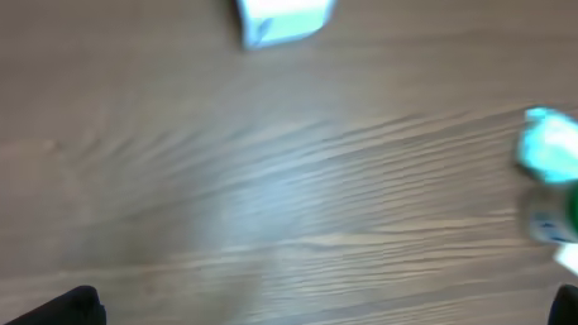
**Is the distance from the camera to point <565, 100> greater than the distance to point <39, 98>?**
Yes

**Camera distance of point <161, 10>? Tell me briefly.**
About 433 mm from the camera.

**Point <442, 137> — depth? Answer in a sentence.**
Its depth is about 463 mm.

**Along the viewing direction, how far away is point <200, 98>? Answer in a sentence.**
It's 422 mm away.

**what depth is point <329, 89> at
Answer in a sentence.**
Point <329, 89> sits about 450 mm away.

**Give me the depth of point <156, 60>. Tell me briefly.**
Somewhere near 422 mm.

